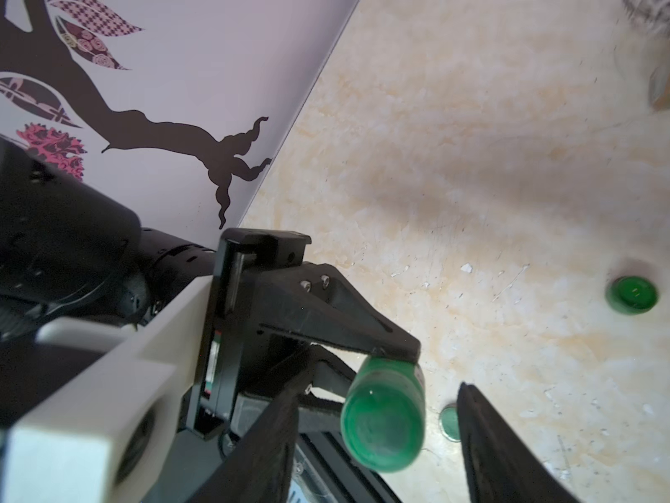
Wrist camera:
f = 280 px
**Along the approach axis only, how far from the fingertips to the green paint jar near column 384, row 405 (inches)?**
approx. 0.2 inches

